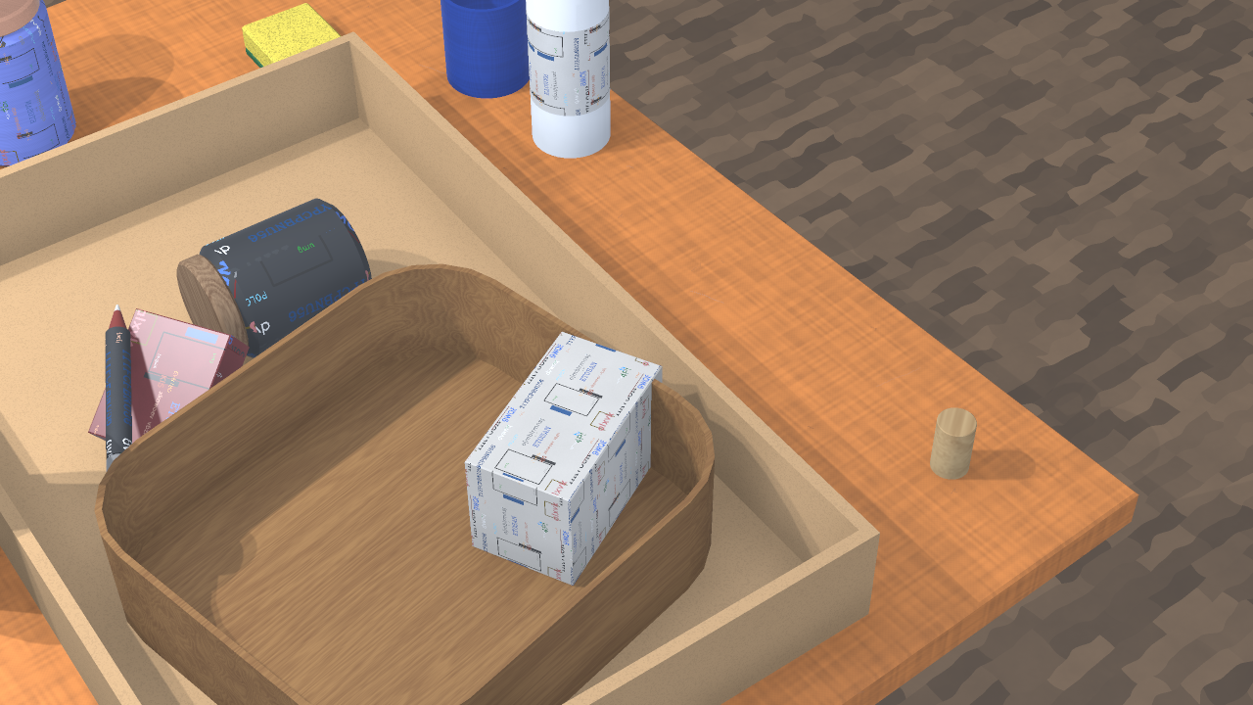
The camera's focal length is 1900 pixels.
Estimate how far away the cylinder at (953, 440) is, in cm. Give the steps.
Actual size ≈ 4.6 cm
Endpoints: (947, 478), (959, 408)
Size in pixels = √((959 - 947)² + (478 - 408)²) = 71 px
Depth = focal length · actual size / size in pixels = 1900 · 4.6 / 71 = 123.1 cm
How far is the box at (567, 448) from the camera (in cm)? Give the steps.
Actual size ≈ 14.5 cm
Endpoints: (498, 555), (628, 355)
Size in pixels = √((628 - 498)² + (555 - 355)²) = 239 px
Depth = focal length · actual size / size in pixels = 1900 · 14.5 / 239 = 115.3 cm
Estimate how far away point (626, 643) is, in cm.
111.1
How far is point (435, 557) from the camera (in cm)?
115.6
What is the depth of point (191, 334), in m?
1.204
